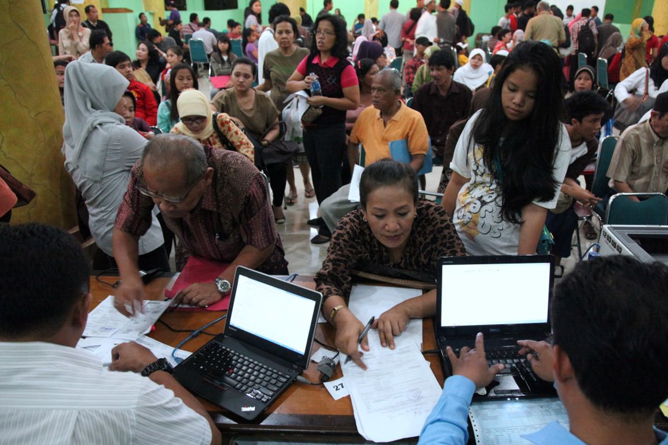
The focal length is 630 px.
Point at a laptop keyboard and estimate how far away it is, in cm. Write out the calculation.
Location: (238, 371)
Endpoints: (197, 354), (280, 387)
Size in the image = √((280 - 197)² + (387 - 354)²) = 89 px
True size ≈ 20.3 cm
Distance = focal length · true size / size in the image = 630 · 20.3 / 89 = 143.7 cm
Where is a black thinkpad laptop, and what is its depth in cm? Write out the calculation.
Location: (255, 345)
Endpoints: (214, 402), (299, 286)
Size in the image = √((299 - 214)² + (402 - 286)²) = 144 px
True size ≈ 33.3 cm
Distance = focal length · true size / size in the image = 630 · 33.3 / 144 = 145.7 cm
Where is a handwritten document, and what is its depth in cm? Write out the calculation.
Location: (121, 323)
Endpoints: (83, 330), (168, 306)
Size in the image = √((168 - 83)² + (330 - 306)²) = 88 px
True size ≈ 22.9 cm
Distance = focal length · true size / size in the image = 630 · 22.9 / 88 = 163.9 cm
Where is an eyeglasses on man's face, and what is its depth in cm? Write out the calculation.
Location: (167, 197)
Endpoints: (139, 192), (199, 181)
Size in the image = √((199 - 139)² + (192 - 181)²) = 61 px
True size ≈ 15.9 cm
Distance = focal length · true size / size in the image = 630 · 15.9 / 61 = 164.2 cm
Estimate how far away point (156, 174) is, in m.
1.60
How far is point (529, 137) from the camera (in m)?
1.74
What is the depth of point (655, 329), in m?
0.96
